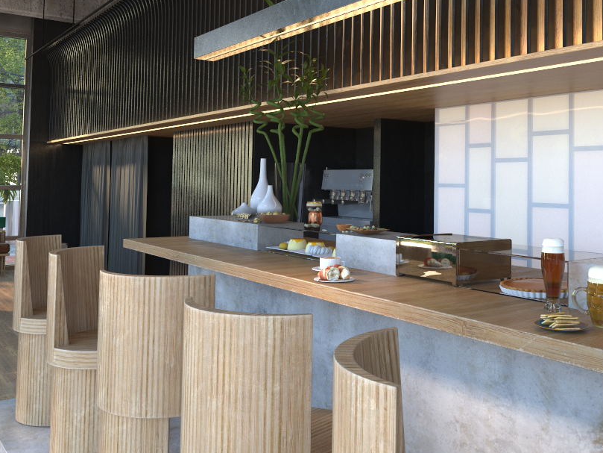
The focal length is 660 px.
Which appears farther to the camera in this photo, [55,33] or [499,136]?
[55,33]

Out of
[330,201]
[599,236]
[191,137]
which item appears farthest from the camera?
[191,137]

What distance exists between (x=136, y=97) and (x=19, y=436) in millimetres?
4734

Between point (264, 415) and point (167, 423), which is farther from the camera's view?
point (167, 423)

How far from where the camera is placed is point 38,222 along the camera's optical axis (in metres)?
11.4

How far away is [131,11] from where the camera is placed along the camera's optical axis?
7689 mm

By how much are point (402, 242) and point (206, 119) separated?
3883 millimetres

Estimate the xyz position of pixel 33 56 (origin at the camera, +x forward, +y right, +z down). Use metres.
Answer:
(11.11, -4.29, -2.76)

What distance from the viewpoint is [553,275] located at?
2011 millimetres

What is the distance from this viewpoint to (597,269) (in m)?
1.79

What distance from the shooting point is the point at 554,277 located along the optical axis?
2.01 metres

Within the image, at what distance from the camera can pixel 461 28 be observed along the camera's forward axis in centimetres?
336

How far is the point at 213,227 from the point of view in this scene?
4464 millimetres

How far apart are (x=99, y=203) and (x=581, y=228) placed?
807cm

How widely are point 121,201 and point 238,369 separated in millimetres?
8301

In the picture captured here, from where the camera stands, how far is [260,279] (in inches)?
121

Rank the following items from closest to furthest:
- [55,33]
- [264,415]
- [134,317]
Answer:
[264,415]
[134,317]
[55,33]

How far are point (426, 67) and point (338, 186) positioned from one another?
9.76 feet

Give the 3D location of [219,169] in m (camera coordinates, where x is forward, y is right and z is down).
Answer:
(7.02, -0.84, -0.60)

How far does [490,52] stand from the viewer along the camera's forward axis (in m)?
3.19

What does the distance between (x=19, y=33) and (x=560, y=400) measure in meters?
11.1

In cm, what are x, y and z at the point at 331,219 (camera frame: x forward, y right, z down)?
(650, 29, -7)
